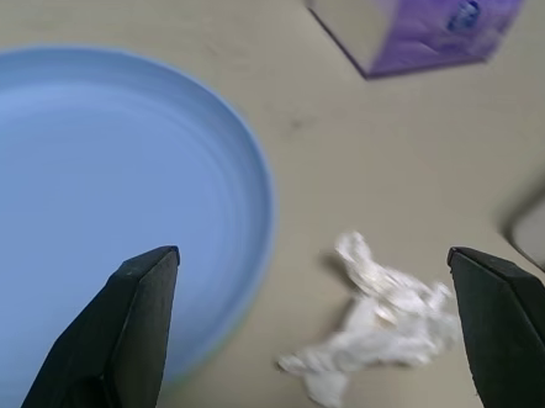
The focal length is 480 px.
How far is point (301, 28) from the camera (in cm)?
35.9
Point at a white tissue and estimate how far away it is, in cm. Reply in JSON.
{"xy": [398, 324], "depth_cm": 22.7}
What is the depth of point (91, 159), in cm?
23.9
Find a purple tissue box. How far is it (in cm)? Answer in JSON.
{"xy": [421, 5], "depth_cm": 30.0}
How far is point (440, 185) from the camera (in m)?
0.288
